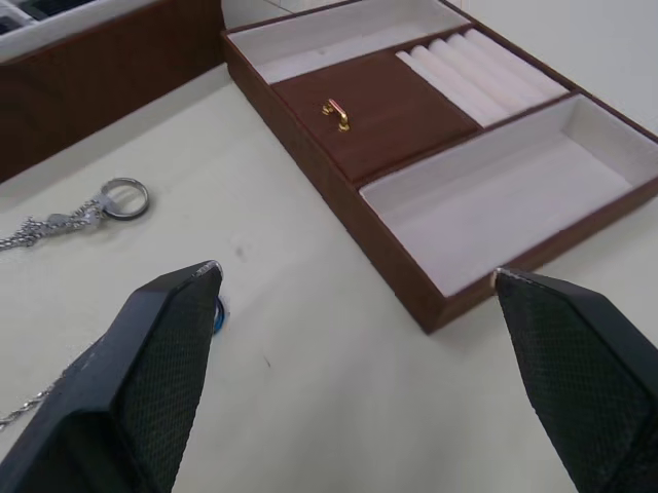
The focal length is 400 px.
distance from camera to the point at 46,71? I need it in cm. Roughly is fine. 19 centimeters
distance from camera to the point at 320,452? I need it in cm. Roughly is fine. 14 centimeters
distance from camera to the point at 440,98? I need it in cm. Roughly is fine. 21 centimeters
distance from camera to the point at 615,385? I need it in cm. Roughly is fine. 6 centimeters
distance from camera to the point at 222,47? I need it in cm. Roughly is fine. 26 centimeters
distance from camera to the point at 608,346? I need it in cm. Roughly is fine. 6 centimeters
